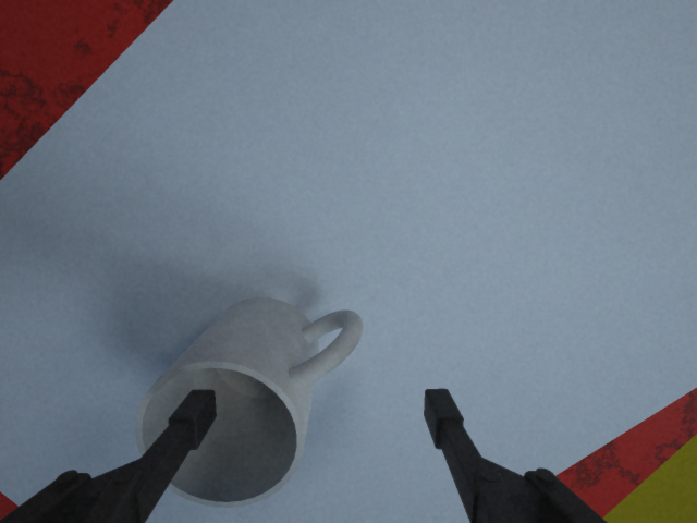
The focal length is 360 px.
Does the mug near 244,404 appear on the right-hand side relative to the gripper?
no

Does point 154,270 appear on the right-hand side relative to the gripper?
no

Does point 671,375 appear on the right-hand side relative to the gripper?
yes

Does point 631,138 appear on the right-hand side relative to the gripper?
yes

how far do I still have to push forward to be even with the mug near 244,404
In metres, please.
about 0.077 metres

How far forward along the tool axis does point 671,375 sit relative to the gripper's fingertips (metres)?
about 0.086 metres

